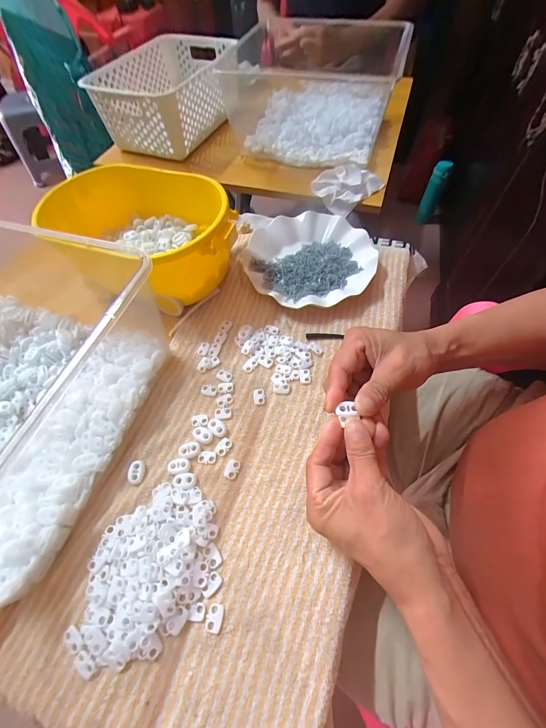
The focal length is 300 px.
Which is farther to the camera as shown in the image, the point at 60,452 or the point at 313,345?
the point at 313,345

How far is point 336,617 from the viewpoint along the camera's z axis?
0.789ft

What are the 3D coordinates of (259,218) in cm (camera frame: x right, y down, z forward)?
(-2.2, -24.6, 50.3)

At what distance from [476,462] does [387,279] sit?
0.26 metres

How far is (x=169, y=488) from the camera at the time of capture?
0.29 metres

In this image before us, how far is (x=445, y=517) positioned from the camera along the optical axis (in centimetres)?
32.9

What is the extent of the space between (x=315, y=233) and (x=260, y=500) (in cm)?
39.0

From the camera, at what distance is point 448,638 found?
0.582 feet

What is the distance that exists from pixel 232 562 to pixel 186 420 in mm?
144

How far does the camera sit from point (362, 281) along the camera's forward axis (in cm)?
39.9

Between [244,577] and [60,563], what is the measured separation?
0.16 m

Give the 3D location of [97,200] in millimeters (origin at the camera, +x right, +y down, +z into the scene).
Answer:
(-256, -238, 434)

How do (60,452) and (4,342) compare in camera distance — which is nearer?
(60,452)

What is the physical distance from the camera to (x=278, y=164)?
0.59m

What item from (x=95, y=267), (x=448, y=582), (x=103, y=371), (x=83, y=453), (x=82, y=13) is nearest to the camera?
(x=448, y=582)

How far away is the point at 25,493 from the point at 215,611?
200 millimetres

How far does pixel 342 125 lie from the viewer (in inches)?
24.06

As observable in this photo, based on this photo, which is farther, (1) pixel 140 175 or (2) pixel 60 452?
(1) pixel 140 175

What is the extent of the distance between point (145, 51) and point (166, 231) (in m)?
0.56

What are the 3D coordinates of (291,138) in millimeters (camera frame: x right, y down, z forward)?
(37, -449, 594)

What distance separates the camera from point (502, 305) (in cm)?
32.9

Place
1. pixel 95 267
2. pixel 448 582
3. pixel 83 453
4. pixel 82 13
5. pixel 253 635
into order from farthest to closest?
pixel 82 13 > pixel 95 267 > pixel 83 453 > pixel 253 635 > pixel 448 582

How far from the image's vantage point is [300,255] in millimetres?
438
